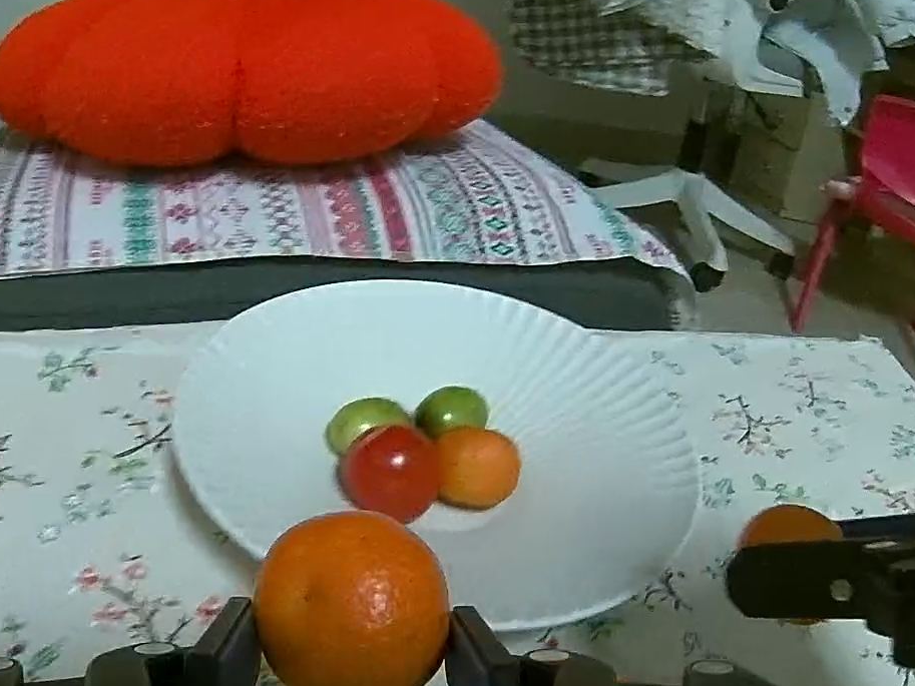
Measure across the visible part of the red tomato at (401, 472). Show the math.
Actual size ≈ 3.8 cm
Endpoints: (346, 453), (438, 486)
Size in pixels = sqrt((438 - 346)^2 + (486 - 453)^2) = 98 px
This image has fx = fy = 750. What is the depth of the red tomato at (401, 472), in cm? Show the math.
Distance = focal length * actual size / size in pixels = 750 * 3.8 / 98 = 29.1 cm
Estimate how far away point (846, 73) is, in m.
1.032
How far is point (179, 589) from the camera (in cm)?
26.8
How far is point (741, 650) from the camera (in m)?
0.264
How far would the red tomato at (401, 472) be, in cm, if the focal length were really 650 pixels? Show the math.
Distance = focal length * actual size / size in pixels = 650 * 3.8 / 98 = 25.2 cm
